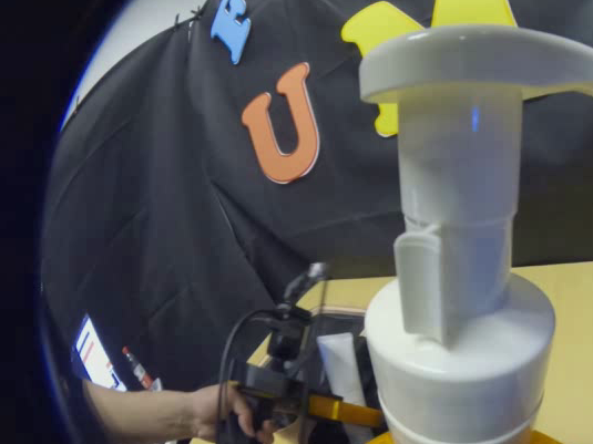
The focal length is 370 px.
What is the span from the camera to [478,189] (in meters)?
0.061

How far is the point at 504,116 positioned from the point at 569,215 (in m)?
0.723

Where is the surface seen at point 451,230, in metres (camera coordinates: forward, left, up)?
(0.064, -0.029, -0.001)

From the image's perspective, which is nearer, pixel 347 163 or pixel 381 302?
pixel 381 302

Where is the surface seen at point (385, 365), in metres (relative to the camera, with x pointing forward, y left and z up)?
(0.072, -0.018, -0.035)

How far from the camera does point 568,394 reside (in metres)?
0.321

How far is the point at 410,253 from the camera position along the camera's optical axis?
6.7 cm

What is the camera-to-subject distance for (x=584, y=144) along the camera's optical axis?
505mm

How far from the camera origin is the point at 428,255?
6.5 cm

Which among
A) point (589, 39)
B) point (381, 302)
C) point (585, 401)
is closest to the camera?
point (381, 302)

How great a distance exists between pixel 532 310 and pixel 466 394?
27 mm

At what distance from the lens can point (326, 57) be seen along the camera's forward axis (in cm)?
78.4

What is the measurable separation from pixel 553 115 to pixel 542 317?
653 mm

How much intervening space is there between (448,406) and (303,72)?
35.43 inches

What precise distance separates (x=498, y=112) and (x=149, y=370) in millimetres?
1406

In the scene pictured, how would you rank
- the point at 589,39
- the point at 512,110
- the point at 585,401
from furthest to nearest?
the point at 589,39 > the point at 585,401 > the point at 512,110

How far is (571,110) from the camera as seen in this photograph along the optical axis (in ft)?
1.625

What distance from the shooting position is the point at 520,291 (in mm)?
72

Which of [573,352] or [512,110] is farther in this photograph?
[573,352]

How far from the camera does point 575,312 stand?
44.7 cm

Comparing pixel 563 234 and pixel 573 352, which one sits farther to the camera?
pixel 563 234

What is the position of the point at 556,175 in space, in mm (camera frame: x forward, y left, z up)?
(567, -478, 128)
